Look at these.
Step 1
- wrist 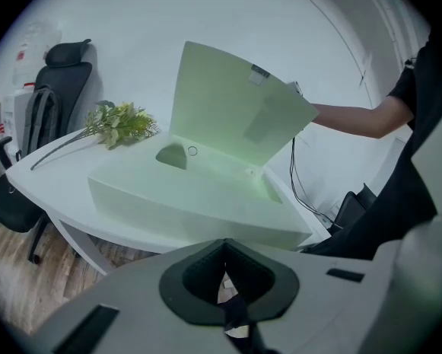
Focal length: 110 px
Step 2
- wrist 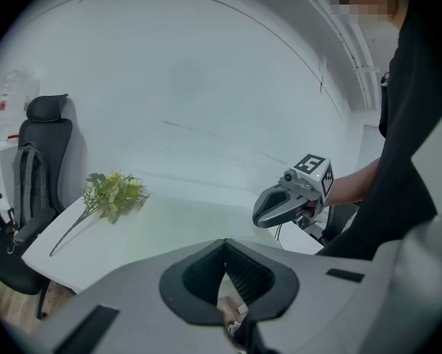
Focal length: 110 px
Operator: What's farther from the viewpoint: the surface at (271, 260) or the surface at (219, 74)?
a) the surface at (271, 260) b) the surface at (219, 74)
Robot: b
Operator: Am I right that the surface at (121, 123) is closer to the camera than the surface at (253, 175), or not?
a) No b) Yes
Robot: b
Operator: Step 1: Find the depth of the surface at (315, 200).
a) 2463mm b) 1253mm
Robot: b
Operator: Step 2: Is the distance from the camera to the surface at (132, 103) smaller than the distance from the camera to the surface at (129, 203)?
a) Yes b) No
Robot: b
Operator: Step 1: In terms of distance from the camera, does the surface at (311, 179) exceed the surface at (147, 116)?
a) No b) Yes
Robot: b
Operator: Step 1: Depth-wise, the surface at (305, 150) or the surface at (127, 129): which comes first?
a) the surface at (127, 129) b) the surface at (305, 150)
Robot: a
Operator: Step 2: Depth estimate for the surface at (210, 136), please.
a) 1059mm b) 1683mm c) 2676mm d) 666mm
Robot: d
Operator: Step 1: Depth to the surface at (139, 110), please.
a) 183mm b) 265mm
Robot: b
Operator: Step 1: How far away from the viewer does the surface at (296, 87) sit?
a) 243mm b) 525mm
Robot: a
